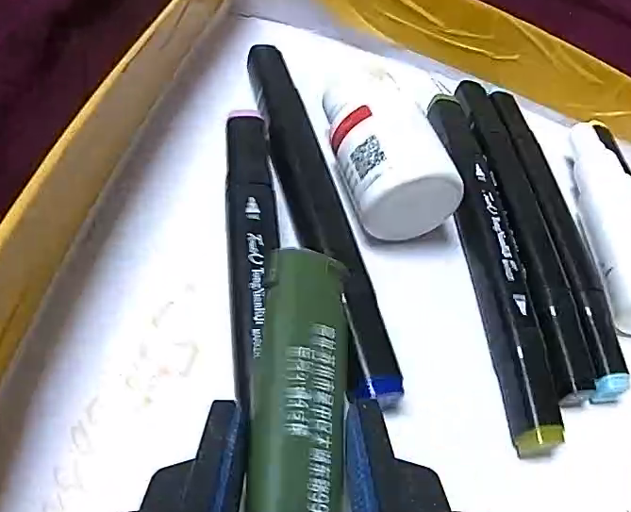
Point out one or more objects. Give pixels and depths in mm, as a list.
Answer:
- white pill bottle [391,160]: 168 mm
- dark green tube [297,415]: 115 mm

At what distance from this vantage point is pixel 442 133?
0.704 ft

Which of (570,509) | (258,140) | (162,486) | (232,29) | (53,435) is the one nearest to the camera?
(162,486)

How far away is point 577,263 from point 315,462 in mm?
124

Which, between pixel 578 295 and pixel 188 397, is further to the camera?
pixel 578 295

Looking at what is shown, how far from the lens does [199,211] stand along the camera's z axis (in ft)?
0.57

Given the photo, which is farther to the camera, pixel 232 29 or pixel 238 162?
pixel 232 29

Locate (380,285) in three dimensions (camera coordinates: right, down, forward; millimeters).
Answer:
(19, 9, 174)

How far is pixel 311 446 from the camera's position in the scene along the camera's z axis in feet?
0.37

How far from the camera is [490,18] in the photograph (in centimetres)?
23.5

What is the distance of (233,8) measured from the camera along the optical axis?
0.24 metres

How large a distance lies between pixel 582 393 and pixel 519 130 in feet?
0.38

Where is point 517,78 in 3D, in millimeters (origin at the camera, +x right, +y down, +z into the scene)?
(94, -83, 251)

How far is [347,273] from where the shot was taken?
15.2cm

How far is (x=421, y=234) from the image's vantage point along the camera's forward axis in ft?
0.61

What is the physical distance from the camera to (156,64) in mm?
171

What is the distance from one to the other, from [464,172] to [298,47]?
3.68 inches

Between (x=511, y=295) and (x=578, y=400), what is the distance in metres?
0.04
